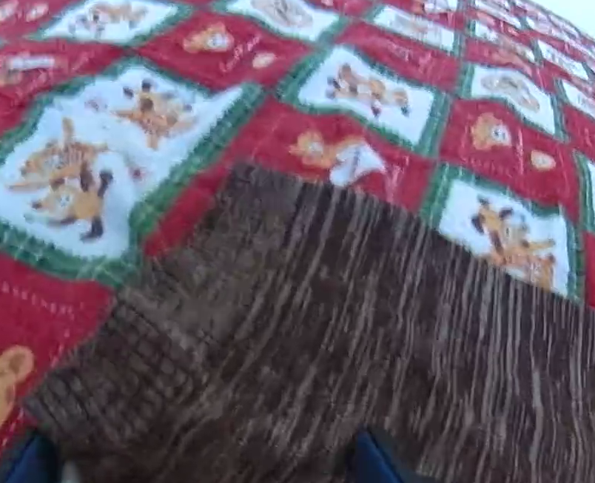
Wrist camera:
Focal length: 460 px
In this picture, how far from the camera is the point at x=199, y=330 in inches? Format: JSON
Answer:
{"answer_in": 4.8}
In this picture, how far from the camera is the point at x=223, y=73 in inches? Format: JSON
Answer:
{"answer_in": 9.5}
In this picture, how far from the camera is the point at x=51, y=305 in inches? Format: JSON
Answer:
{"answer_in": 4.7}
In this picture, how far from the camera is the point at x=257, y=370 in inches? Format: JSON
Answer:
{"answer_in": 4.7}
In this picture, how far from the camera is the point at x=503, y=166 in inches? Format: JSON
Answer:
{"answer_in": 9.3}
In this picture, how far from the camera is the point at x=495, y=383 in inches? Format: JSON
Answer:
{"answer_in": 5.3}
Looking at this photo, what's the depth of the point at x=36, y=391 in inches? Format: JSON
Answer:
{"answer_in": 3.6}
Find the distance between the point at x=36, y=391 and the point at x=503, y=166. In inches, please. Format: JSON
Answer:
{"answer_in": 9.6}
